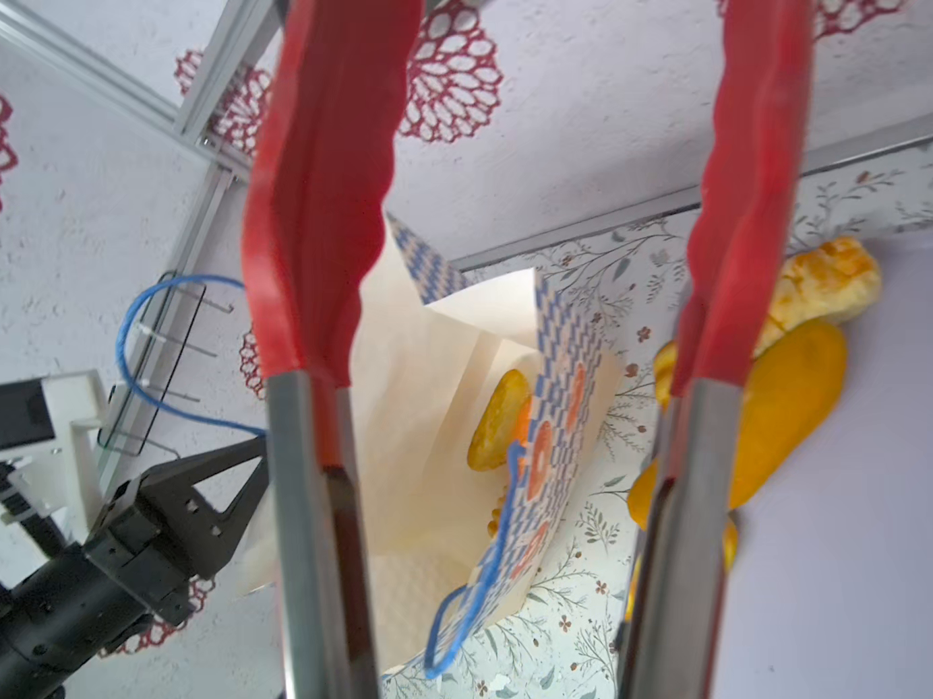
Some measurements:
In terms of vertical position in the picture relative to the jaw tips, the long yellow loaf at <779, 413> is further up.
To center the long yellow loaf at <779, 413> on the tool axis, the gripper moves 21.4 centimetres right and 7.4 centimetres down.
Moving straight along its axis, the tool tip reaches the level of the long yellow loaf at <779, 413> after 22.5 centimetres.
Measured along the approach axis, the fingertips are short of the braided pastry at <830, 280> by 28.0 centimetres.
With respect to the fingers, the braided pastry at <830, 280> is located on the right.
